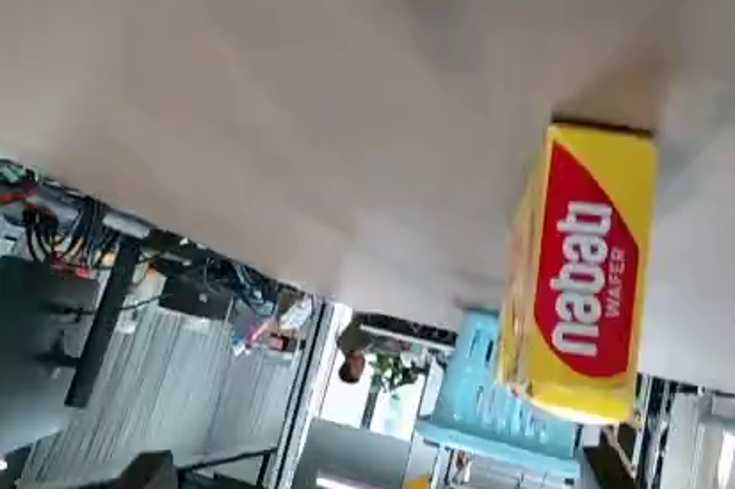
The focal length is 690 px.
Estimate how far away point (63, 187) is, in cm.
81.4
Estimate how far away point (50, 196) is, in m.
0.816
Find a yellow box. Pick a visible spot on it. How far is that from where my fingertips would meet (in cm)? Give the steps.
Where the fingertips would meet: at (384, 452), depth ≈ 15.6 cm
Yellow box: at (577, 271), depth ≈ 21.4 cm
Forward = object depth − fingertip depth = 21.4 − 15.6 = 5.8 cm
Right of the fingertips ≈ 5.7 cm
Down from the fingertips ≈ -3.6 cm
Straight-line distance = √(forward² + right² + down²) = √(5.8² + 5.7² + (-3.6)²) = 8.9 cm
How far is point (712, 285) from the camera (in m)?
0.441
